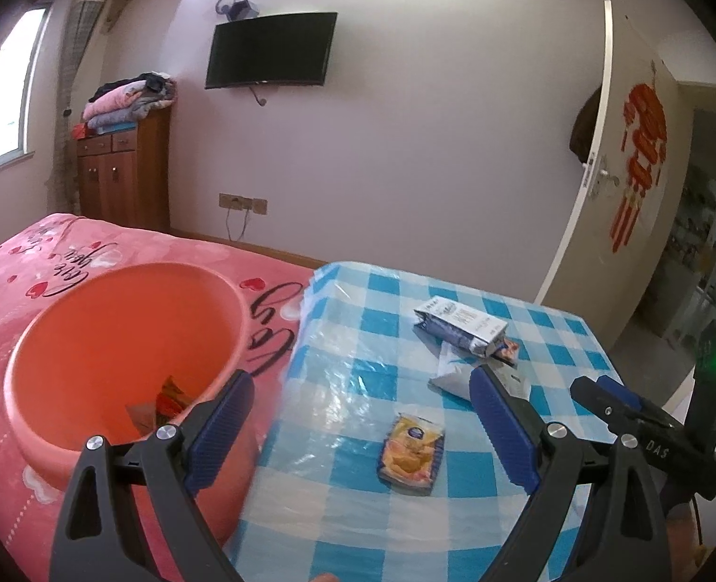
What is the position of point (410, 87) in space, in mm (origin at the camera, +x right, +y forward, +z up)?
(252, 1132, 982)

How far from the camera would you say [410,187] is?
4.593ft

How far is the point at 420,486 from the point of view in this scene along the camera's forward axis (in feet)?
0.706

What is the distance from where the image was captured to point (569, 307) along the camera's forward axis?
3.852ft

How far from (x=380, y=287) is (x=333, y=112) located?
1.187 meters

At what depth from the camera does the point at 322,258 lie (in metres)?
1.703

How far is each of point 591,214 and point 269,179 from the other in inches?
64.80

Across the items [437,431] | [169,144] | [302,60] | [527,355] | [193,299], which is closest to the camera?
[193,299]

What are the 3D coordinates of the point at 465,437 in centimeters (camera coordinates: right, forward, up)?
(11.9, 27.5, -16.3)

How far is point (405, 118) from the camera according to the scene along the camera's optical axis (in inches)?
48.08

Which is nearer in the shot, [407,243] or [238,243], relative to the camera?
[407,243]

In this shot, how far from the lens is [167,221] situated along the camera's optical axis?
5.661 feet

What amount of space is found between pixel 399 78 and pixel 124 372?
58.96 inches

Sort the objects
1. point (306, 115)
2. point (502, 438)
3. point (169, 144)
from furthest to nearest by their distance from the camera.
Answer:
point (169, 144) → point (306, 115) → point (502, 438)

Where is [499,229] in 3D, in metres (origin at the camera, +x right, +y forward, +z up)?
(0.766, 1.413, 0.335)

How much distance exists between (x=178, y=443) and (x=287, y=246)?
1.710 m

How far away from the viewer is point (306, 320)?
1.418 feet

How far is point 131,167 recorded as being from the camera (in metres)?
1.252

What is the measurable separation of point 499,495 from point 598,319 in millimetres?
1658

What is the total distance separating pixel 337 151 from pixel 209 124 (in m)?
0.839

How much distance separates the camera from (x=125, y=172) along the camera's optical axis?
50.05 inches

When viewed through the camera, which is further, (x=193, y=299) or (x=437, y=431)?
(x=437, y=431)

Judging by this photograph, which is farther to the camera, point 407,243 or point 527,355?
point 407,243
